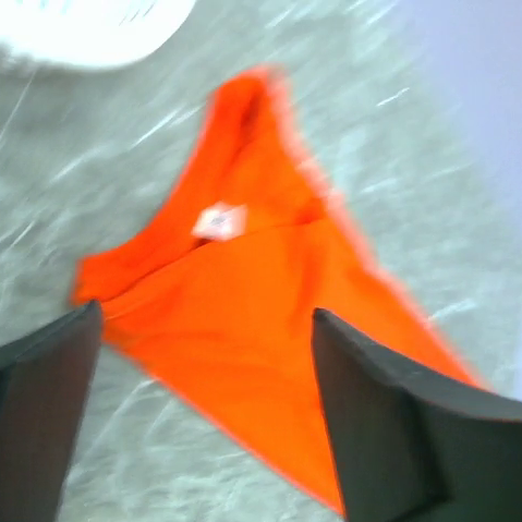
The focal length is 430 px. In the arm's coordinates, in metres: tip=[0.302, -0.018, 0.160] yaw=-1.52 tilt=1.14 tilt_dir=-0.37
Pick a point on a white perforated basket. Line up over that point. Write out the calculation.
White perforated basket: at (21, 37)
Spot straight below the gripper: (56, 309)
Error right in the image ≈ -0.053 m
Error up in the image ≈ 0.105 m
Image right, in the arm's axes = (cos(yaw), sin(yaw)) = (cos(-1.52), sin(-1.52)) = (0.051, -0.999)
Image up, in the arm's axes = (-sin(yaw), cos(yaw)) = (0.999, 0.051)
Move = error right × image right + error up × image up = -0.053 × (0.051, -0.999) + 0.105 × (0.999, 0.051) = (0.102, 0.058) m
Target = tip + move = (0.302, -0.018) + (0.102, 0.058) = (0.404, 0.040) m
Distance to move = √(0.102² + 0.058²) = 0.117 m
Lined up already (within 0.02 m)? 0.117 ≥ 0.02, so no
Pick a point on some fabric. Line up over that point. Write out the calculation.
Fabric: at (213, 293)
Spot straight below the gripper: (56, 309)
Error right in the image ≈ 0.109 m
Error up in the image ≈ 0.012 m
Image right, in the arm's axes = (cos(yaw), sin(yaw)) = (cos(-1.52), sin(-1.52)) = (0.051, -0.999)
Image up, in the arm's axes = (-sin(yaw), cos(yaw)) = (0.999, 0.051)
Move = error right × image right + error up × image up = 0.109 × (0.051, -0.999) + 0.012 × (0.999, 0.051) = (0.018, -0.108) m
Target = tip + move = (0.302, -0.018) + (0.018, -0.108) = (0.320, -0.126) m
Distance to move = √(0.018² + (-0.108)²) = 0.109 m
Lined up already (within 0.02 m)? 0.109 ≥ 0.02, so no
